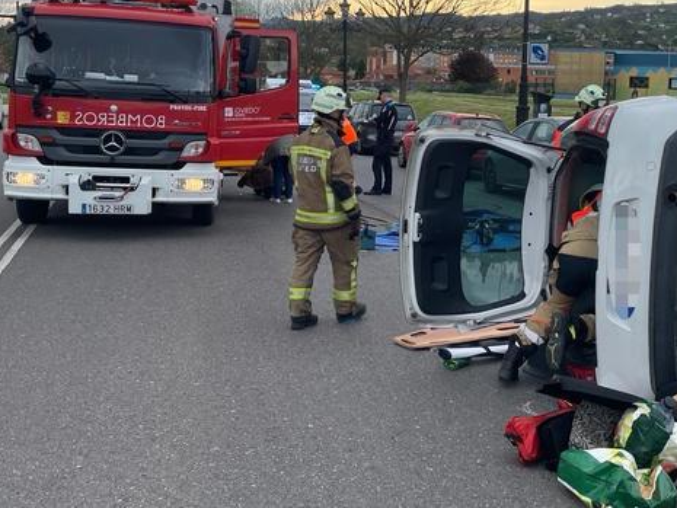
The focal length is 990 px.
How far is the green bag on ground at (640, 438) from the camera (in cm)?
423.8
